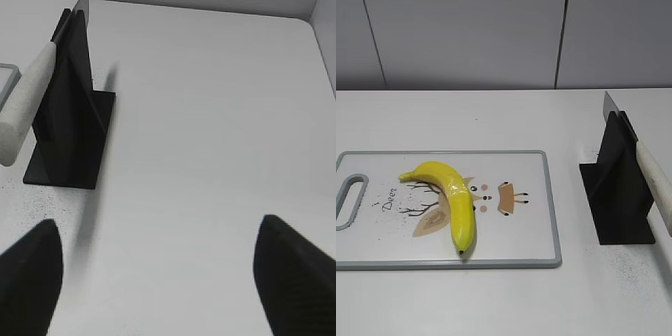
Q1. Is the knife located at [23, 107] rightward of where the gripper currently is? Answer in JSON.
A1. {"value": false}

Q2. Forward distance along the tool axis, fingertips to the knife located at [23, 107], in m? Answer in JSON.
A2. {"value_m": 0.169}

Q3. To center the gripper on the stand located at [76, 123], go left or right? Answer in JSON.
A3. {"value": "left"}

